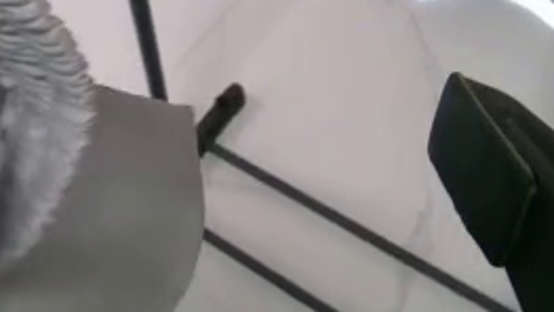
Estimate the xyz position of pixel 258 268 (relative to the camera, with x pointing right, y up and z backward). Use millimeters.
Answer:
(-34, -180, -1124)

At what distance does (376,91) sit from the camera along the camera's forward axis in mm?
1316

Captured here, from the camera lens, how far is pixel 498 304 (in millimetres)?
1117

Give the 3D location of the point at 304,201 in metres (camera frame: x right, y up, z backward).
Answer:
(0.041, -0.075, -1.187)

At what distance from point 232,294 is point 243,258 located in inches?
2.39

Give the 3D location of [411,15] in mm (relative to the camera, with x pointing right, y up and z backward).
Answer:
(257, 277, -1407)

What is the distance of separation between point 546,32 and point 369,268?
59.6cm

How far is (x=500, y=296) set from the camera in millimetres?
1121

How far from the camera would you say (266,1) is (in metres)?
1.426

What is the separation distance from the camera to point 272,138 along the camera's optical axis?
4.123 feet

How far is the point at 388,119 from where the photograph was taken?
1.287m

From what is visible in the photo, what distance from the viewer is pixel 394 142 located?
126.4cm

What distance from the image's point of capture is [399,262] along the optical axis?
45.08 inches

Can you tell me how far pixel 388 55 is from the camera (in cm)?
135.9
